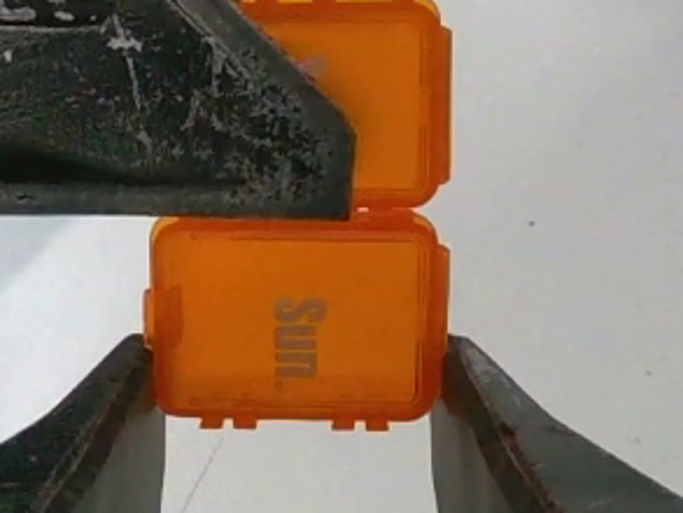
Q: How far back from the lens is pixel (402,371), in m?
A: 0.132
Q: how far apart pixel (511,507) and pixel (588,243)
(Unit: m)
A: 0.238
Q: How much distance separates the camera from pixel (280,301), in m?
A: 0.131
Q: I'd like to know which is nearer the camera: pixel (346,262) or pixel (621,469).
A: pixel (621,469)
